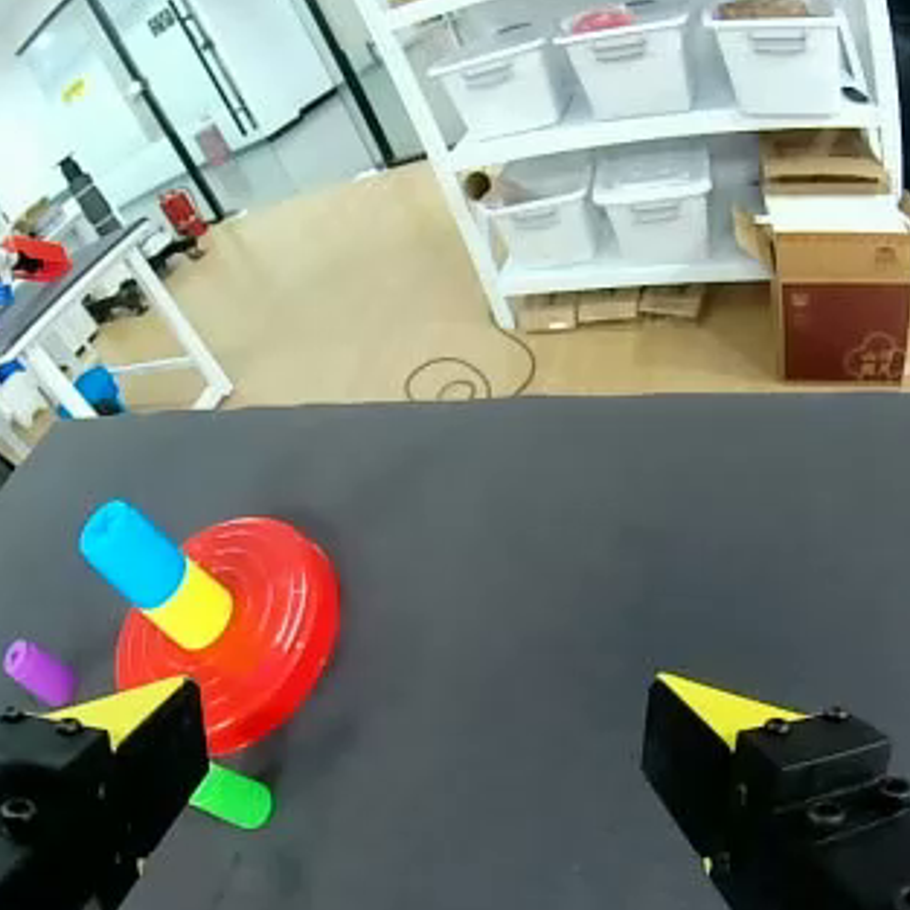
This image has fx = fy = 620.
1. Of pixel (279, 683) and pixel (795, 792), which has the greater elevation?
pixel (795, 792)
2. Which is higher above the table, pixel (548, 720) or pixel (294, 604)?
pixel (294, 604)
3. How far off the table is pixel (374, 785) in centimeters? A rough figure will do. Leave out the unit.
0
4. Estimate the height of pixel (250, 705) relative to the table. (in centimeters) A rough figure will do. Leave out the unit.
2
